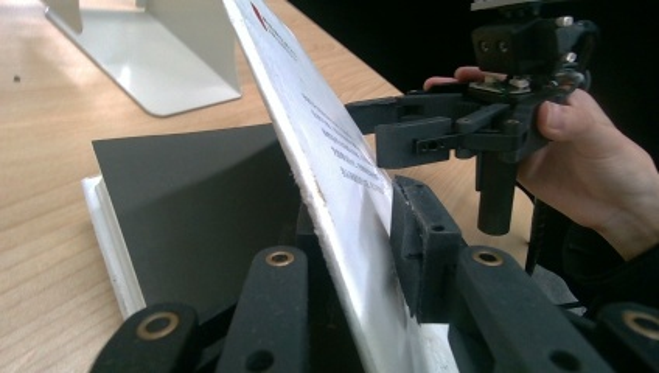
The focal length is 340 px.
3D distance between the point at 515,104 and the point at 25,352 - 261 millimetres.
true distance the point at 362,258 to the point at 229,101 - 247 millimetres.
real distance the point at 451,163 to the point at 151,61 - 339 millimetres.
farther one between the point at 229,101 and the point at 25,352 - The point at 229,101.
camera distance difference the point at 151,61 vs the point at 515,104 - 73 millimetres.
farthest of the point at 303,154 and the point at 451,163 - The point at 451,163.
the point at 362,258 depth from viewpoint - 80 millimetres.
